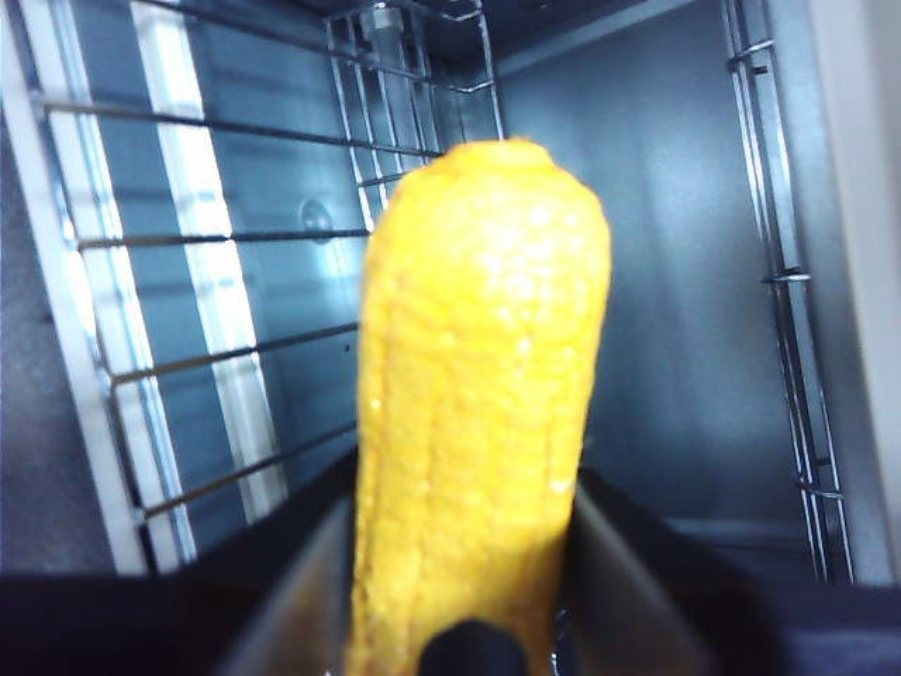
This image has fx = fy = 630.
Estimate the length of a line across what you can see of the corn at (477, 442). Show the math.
Actual span ≈ 7.8 cm
Edge pixels: (468, 617), (494, 143)
Span in pixels = √((494 − 468)² + (617 − 143)²) = 475 px
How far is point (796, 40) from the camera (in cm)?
10.9
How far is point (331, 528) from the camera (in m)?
0.099
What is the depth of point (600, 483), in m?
0.111
